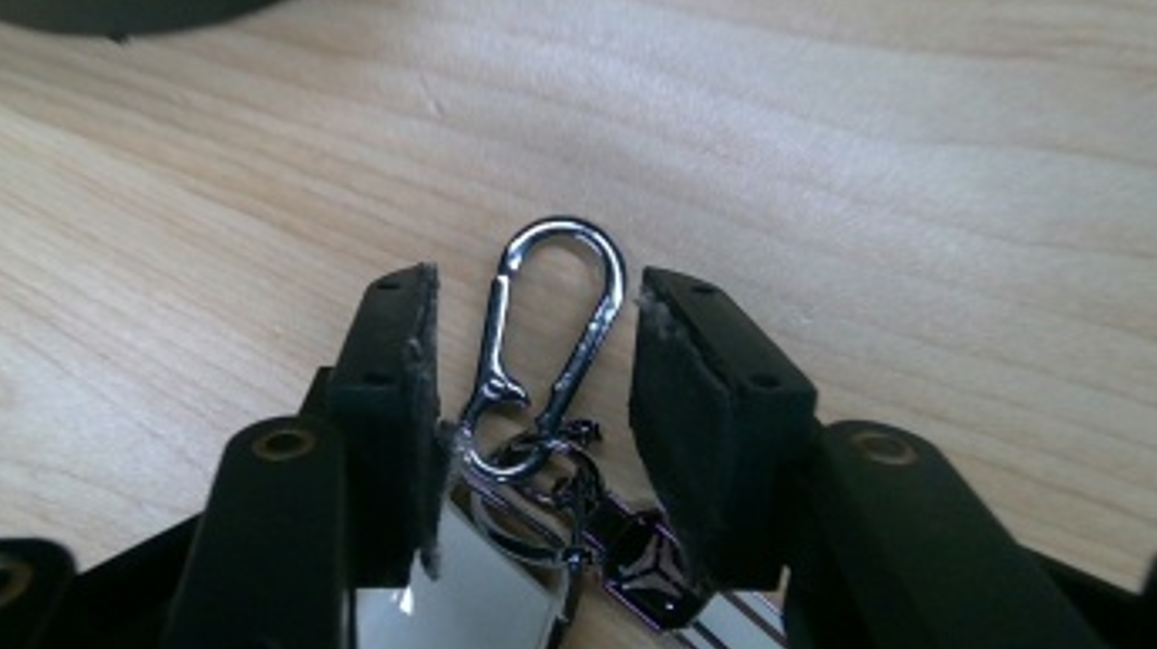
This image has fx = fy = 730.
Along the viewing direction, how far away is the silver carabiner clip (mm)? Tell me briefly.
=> 126 millimetres.
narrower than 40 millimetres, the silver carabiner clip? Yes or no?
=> yes
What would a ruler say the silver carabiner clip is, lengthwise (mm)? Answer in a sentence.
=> It's 47 millimetres long.
